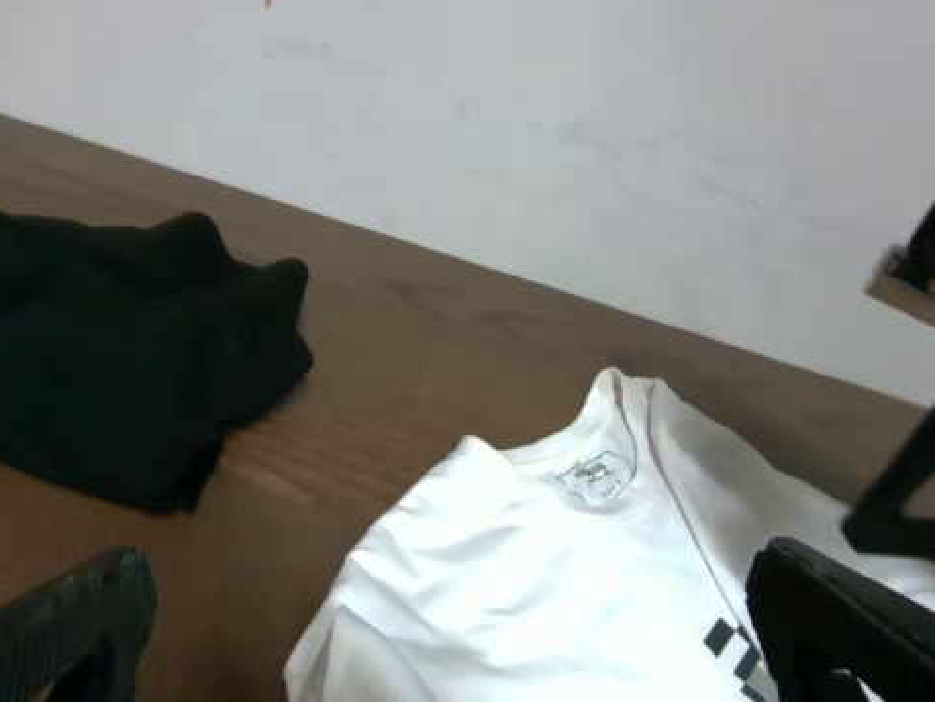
Q: How much must you move, and which ways, to put your fingers on the white fabric at (541, 581) in metres?
A: 0.043 metres right; 0.168 metres down; 0.160 metres forward.
